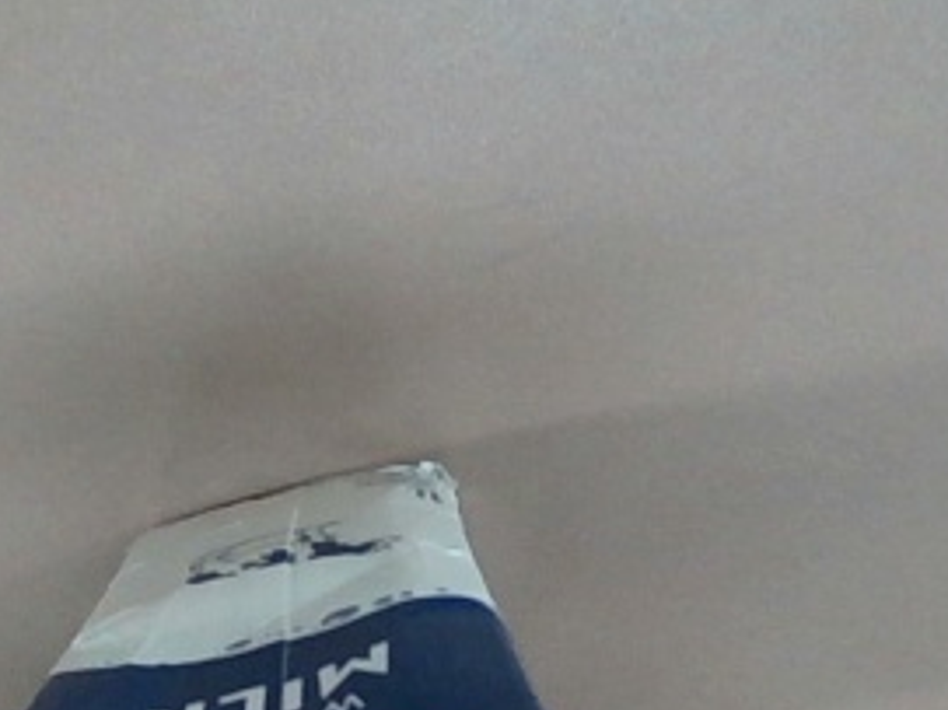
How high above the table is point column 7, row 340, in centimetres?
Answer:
0.0 cm
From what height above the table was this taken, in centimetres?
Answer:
29.7 cm
